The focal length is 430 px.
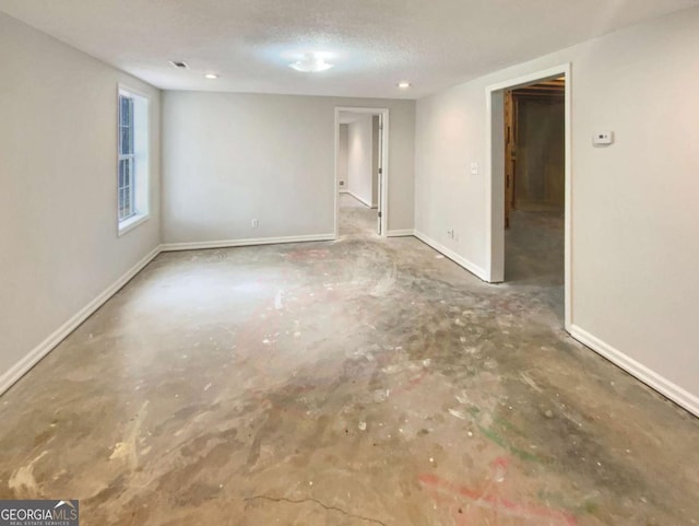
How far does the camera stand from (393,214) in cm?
722

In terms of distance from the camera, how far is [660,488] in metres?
1.81

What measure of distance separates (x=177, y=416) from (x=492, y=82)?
429 cm

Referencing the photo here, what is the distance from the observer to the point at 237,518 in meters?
1.63

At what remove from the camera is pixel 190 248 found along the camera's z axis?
20.9ft

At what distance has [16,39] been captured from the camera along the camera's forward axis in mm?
2697

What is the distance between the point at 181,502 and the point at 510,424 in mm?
1610

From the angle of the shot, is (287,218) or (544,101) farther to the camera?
(544,101)

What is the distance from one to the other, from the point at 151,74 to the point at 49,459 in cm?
422

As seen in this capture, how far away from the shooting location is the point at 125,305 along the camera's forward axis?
13.1 ft

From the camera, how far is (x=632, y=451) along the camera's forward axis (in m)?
2.04

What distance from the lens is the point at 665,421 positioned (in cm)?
228

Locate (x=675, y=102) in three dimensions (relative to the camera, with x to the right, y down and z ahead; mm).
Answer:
(1875, -923, 2447)

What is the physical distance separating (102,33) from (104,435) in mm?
2776

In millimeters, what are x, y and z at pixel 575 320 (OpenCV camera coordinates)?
(1785, 458, 3367)

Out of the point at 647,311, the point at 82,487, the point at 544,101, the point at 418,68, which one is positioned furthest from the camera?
the point at 544,101

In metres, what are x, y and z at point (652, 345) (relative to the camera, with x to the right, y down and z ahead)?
(1.89, 0.51, 2.66)

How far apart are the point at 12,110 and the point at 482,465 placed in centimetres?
336

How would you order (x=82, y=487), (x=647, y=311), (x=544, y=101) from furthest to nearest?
(x=544, y=101)
(x=647, y=311)
(x=82, y=487)

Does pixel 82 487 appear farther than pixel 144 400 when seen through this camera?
No

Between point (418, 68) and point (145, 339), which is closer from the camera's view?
point (145, 339)

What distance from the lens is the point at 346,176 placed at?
14664mm

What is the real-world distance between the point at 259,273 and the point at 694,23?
4.30m
